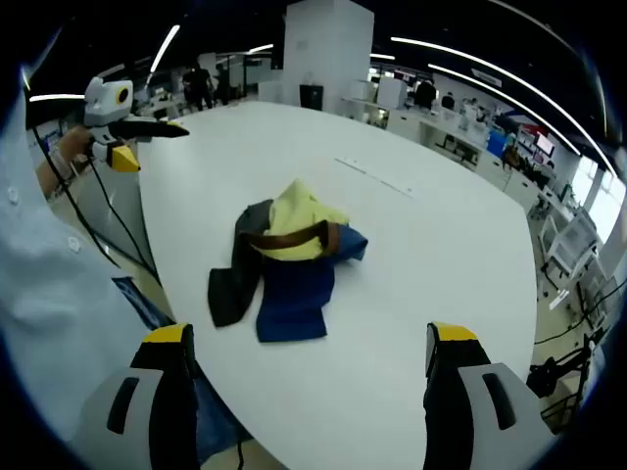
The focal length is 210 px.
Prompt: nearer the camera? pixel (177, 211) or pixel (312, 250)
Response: pixel (312, 250)

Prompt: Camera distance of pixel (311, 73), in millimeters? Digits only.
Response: 2409

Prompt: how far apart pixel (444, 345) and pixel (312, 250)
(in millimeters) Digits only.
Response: 208

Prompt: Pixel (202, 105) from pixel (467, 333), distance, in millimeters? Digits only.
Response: 5836

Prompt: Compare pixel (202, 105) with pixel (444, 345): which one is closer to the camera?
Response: pixel (444, 345)

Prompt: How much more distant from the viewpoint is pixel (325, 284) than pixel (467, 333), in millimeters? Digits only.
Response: 211

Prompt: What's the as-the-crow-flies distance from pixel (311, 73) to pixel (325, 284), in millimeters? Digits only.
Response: 3272

